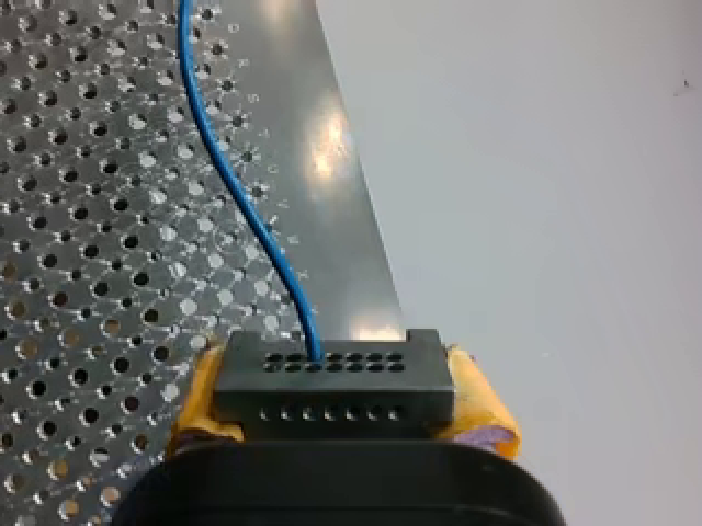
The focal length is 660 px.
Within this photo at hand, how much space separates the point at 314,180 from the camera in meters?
0.36

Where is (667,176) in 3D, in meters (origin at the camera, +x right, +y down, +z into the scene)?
(0.538, -0.147, 1.156)

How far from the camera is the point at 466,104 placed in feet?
3.47

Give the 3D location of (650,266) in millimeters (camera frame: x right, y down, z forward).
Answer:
(497, 6, 1126)

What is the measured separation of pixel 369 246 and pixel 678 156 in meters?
0.98

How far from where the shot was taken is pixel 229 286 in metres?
0.35

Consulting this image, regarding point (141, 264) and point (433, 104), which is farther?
point (433, 104)

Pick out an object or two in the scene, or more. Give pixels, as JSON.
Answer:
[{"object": "blue cable", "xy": [240, 198]}, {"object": "black connector block", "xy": [334, 384]}]

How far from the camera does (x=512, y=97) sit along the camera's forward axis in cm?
108.1

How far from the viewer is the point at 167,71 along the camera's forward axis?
35.1cm

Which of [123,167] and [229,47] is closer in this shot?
[123,167]

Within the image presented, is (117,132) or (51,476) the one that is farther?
(117,132)

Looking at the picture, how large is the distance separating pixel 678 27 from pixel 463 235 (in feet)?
1.84

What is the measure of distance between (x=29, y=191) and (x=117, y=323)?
0.258 ft

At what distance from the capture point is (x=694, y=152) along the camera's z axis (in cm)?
117.6

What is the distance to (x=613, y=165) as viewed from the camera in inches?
44.30

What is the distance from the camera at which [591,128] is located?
44.05 inches

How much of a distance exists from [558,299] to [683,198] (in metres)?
0.30
